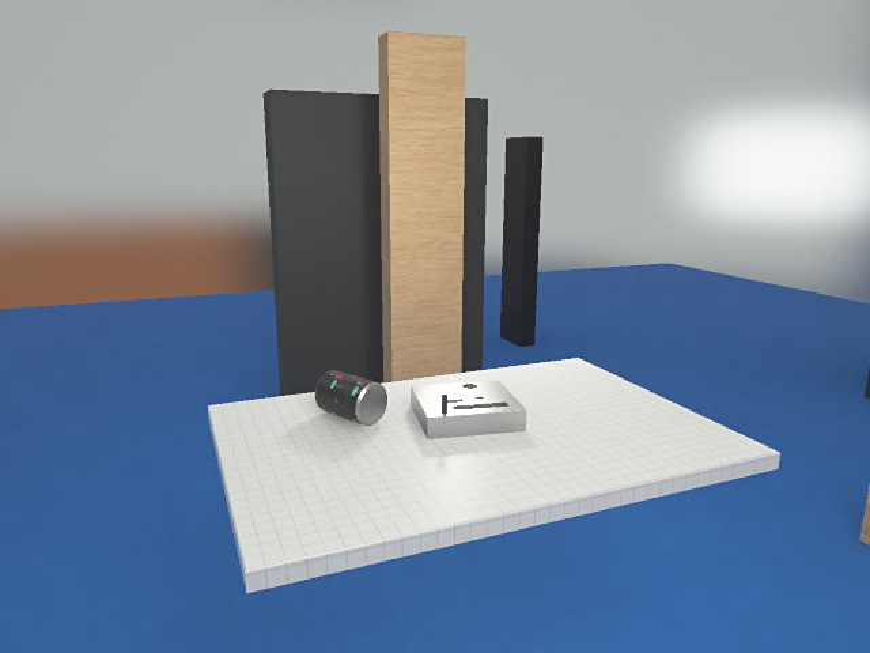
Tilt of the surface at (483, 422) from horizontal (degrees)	90 degrees
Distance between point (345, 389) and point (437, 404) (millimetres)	153 millimeters
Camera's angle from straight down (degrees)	76 degrees
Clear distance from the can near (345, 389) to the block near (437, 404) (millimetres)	49 millimeters
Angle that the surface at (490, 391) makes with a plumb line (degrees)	90 degrees
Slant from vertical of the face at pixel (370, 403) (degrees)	0 degrees
